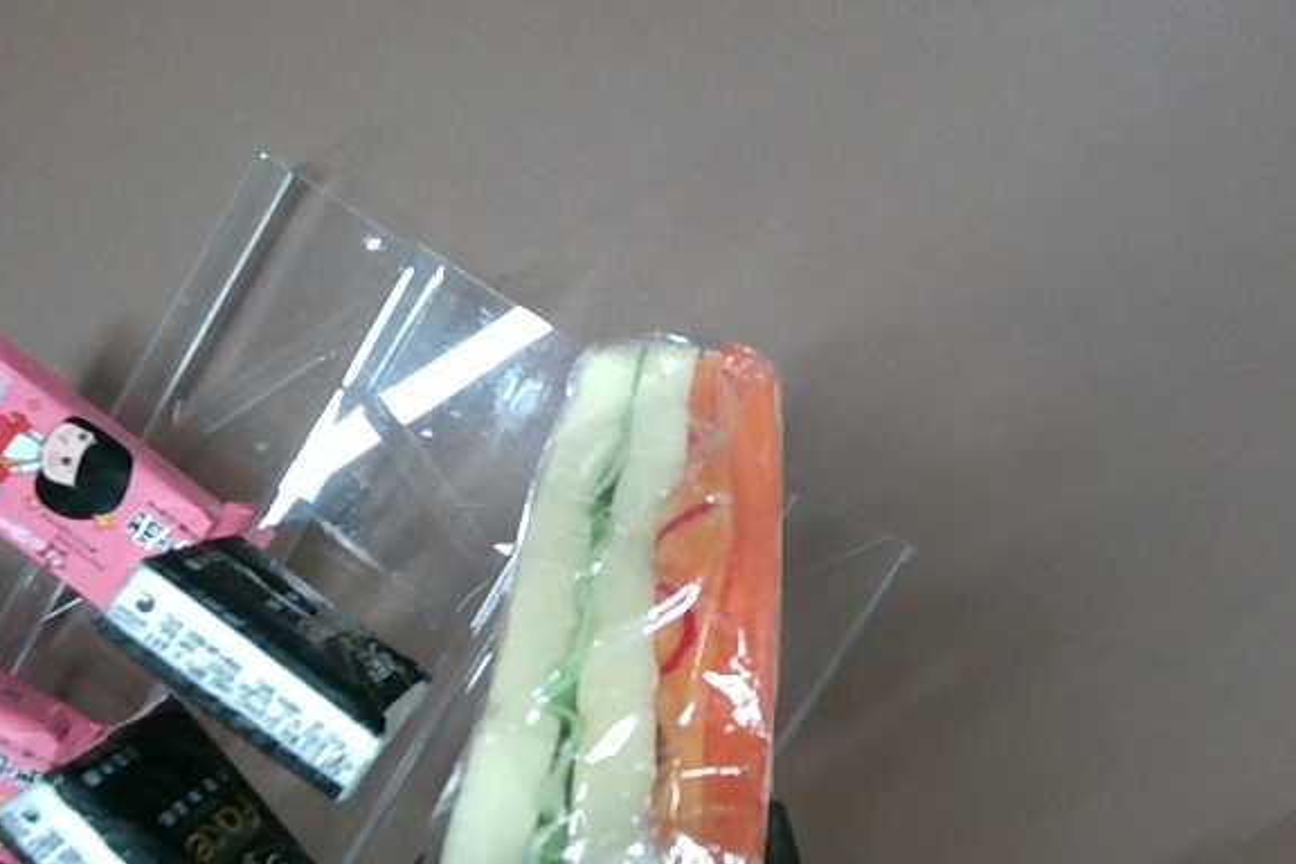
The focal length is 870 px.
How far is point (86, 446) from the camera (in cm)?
27.9
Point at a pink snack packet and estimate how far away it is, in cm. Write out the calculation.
Location: (48, 471)
Endpoints: (16, 545), (105, 415)
Apparent span = √((105 - 16)² + (545 - 415)²) = 158 px
Real span ≈ 5.1 cm
Distance = focal length · real span / apparent span = 870 · 5.1 / 158 = 28.1 cm
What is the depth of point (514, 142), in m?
0.336
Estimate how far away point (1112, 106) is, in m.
0.342
